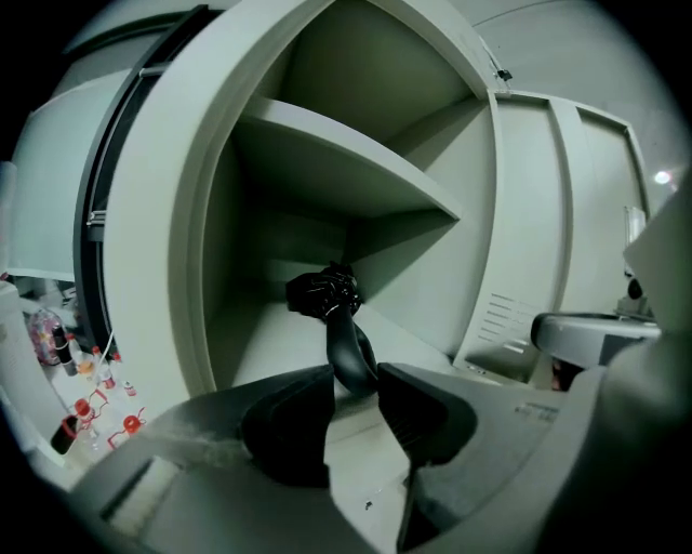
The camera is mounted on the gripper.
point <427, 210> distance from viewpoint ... 243 mm
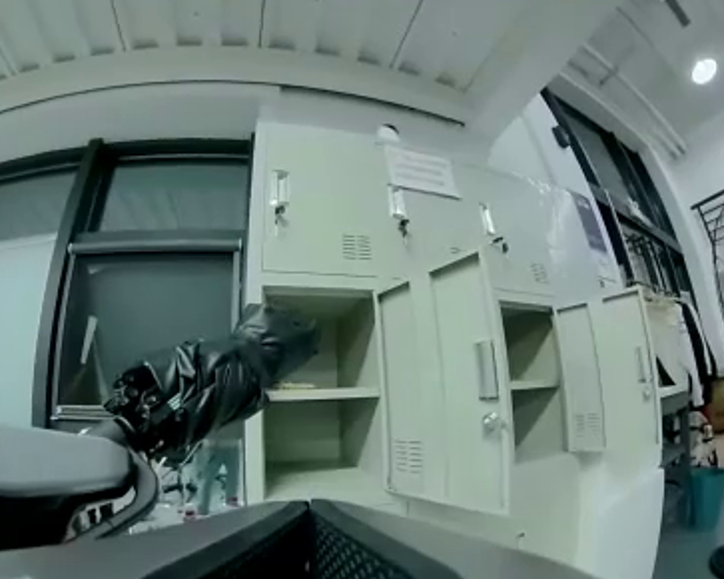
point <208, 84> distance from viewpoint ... 1292 mm
